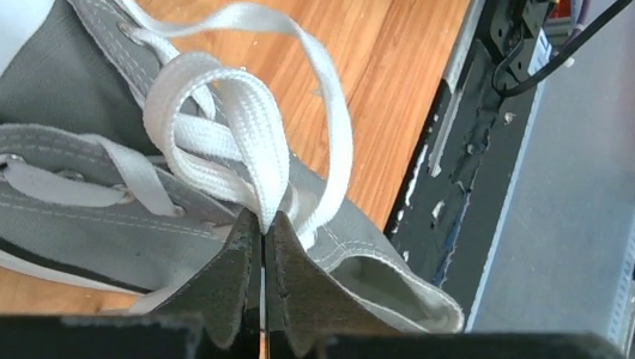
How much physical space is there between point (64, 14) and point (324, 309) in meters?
0.106

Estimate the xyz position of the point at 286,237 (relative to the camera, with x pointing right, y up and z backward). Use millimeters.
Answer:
(-7, -13, -119)

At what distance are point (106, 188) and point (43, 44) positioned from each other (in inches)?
1.65

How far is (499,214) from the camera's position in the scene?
0.419m

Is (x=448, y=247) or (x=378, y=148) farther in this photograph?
(x=448, y=247)

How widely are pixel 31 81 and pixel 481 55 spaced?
0.328 metres

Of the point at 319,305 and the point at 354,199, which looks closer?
the point at 319,305

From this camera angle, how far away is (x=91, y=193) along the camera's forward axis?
0.141 metres

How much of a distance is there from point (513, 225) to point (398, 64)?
0.199m

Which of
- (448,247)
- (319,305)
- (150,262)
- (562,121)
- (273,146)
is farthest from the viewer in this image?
(562,121)

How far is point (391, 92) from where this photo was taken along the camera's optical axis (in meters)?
0.311

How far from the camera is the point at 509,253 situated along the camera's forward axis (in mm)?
439

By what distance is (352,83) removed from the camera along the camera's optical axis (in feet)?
0.935

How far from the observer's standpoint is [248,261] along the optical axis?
103mm

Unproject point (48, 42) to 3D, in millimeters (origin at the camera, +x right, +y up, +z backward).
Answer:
(-71, 36, -129)

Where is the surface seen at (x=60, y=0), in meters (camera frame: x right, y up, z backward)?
(-0.069, 0.048, -0.130)

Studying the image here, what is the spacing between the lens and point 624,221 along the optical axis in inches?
26.29

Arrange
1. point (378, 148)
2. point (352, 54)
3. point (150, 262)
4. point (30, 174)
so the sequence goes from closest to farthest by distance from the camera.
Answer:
point (30, 174) → point (150, 262) → point (352, 54) → point (378, 148)

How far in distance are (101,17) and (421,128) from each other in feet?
0.772

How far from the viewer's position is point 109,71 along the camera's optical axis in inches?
5.57

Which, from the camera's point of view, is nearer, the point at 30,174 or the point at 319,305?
the point at 319,305

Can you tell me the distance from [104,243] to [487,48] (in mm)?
324

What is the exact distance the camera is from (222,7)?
8.38 inches
